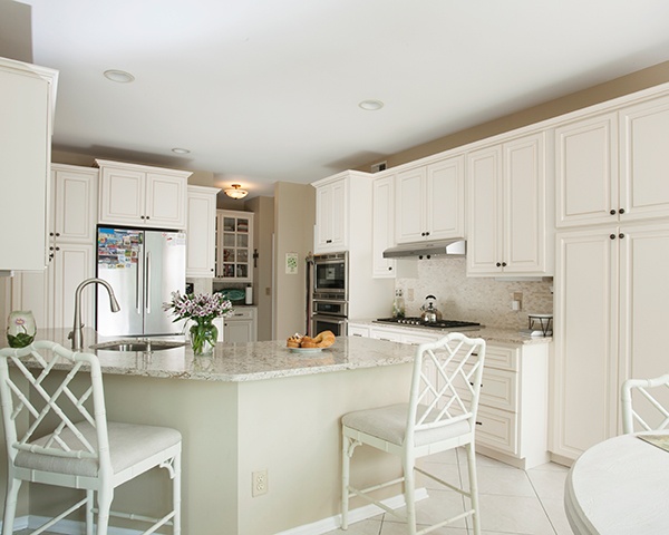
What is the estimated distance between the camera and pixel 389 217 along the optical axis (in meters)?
4.84

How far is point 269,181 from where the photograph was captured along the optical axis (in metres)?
6.52

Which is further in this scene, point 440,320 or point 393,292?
point 393,292

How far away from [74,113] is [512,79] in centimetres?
352

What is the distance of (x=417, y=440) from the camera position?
1991mm

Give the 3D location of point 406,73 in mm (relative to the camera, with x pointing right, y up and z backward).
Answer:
(487, 1317, -3168)

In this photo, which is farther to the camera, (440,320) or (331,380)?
(440,320)

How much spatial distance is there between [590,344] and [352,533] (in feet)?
6.18

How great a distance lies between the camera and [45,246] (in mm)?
2342

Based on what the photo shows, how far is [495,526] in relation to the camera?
240cm

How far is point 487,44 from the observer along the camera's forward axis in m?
2.77

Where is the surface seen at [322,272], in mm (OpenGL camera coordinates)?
(-134, -57, -5359)

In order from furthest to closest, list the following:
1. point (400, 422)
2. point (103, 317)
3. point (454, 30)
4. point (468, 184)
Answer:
point (103, 317)
point (468, 184)
point (454, 30)
point (400, 422)

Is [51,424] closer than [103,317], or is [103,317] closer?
[51,424]

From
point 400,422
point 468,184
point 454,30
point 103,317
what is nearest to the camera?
point 400,422

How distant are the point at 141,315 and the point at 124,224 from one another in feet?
3.11

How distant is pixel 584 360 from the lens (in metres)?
3.03

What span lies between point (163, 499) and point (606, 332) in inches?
105

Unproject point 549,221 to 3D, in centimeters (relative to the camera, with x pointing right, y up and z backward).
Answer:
(149, 32, -325)

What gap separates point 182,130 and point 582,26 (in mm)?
3347

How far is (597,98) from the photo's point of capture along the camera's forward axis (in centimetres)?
334

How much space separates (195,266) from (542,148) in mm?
3753

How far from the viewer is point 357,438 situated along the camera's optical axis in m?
2.21
